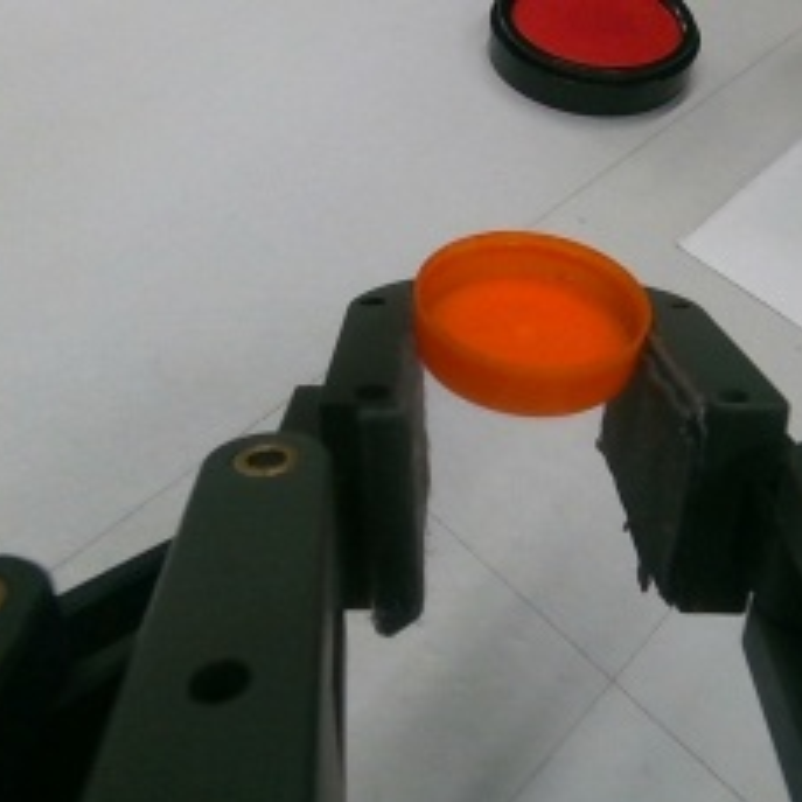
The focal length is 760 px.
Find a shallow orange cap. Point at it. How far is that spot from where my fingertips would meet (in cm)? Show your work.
Where the fingertips would meet: pixel (499, 387), depth ≈ 10.8 cm
Shallow orange cap: pixel (530, 306), depth ≈ 10.9 cm
Ahead = object depth - fingertip depth = 10.9 - 10.8 = 0.1 cm
Right of the fingertips ≈ 0.4 cm
Down from the fingertips ≈ -1.2 cm
Total distance = sqrt(ahead^2 + right^2 + down^2) = sqrt(0.1^2 + 0.4^2 + (-1.2)^2) = 1.3 cm
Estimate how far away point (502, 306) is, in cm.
10.9
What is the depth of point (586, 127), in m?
0.237
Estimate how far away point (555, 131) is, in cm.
23.5
